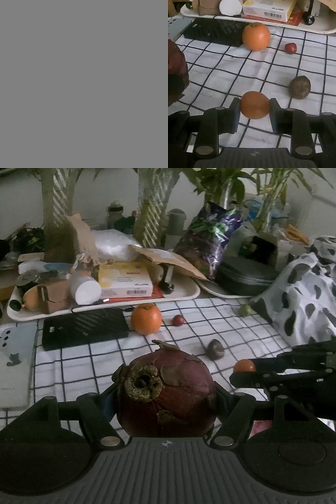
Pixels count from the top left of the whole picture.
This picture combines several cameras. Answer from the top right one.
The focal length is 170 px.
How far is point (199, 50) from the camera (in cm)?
32.8
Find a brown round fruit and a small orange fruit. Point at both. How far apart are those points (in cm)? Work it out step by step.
Brown round fruit: pixel (300, 87), depth ≈ 22.9 cm
Small orange fruit: pixel (254, 105), depth ≈ 13.4 cm
Offset in the image plane ≈ 6.3 cm
Depth offset = 22.9 - 13.4 = 9.5 cm
Distance = √(offset in the image plane² + depth offset²) = √(6.3² + 9.5²) = 11.4 cm
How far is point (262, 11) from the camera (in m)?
0.368
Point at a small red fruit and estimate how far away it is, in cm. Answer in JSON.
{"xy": [290, 48], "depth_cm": 29.5}
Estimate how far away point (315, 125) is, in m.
0.087
